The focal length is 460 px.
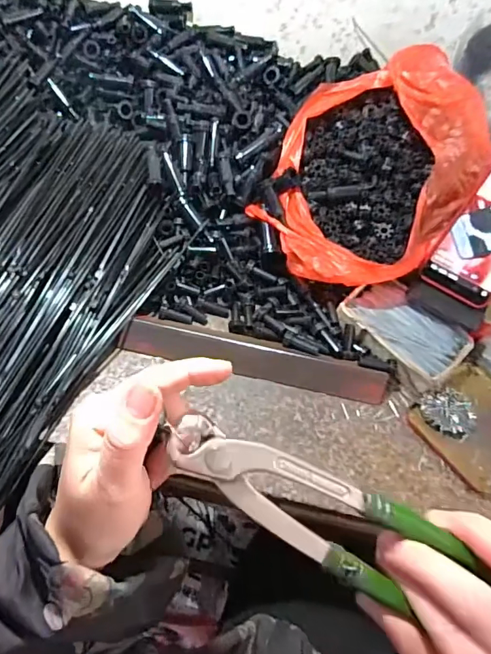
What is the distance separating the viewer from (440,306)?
55.0 cm

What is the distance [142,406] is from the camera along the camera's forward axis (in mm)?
200

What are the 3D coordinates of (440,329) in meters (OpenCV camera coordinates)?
(0.212, 0.000, 0.548)

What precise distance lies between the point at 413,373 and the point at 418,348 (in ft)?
0.12

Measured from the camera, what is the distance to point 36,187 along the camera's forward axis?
49.3 cm

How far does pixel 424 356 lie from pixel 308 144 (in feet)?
0.94

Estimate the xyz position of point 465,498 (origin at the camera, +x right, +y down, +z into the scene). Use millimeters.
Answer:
(204, 161, 483)

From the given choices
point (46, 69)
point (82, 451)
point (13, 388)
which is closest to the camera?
point (82, 451)

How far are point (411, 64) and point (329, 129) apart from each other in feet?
0.39

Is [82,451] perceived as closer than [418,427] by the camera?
Yes

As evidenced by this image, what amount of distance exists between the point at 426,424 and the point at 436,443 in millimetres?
20

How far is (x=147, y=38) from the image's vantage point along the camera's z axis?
0.66 metres

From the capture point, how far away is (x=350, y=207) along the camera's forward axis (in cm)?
56.3

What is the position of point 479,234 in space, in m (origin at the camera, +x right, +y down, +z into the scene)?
(0.238, -0.099, 0.513)

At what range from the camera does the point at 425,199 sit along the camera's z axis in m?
0.52

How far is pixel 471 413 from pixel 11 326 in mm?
480

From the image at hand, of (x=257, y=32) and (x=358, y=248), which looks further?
(x=257, y=32)

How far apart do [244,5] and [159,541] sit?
2.446 feet

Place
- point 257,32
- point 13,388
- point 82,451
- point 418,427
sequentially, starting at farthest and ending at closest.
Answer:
1. point 257,32
2. point 418,427
3. point 13,388
4. point 82,451

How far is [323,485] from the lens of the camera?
9.05 inches

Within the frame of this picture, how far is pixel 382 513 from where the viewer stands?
0.23 m

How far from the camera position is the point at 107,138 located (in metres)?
0.56

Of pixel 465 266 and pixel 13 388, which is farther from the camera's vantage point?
pixel 465 266
